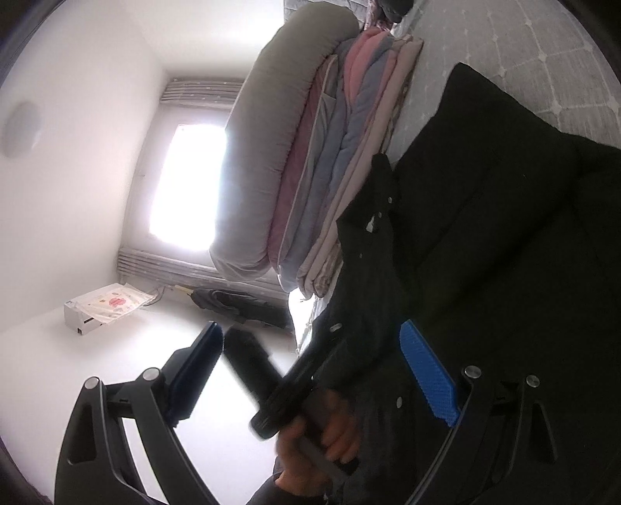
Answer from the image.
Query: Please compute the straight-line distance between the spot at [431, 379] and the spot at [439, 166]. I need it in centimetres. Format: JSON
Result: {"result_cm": 23}
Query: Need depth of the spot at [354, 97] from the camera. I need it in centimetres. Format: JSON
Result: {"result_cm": 40}
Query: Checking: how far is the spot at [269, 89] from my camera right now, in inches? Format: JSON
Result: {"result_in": 15}
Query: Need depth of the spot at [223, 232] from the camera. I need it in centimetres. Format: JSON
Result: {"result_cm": 69}
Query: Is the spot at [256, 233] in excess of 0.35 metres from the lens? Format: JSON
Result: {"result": true}
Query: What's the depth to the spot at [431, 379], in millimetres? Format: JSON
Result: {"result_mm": 81}
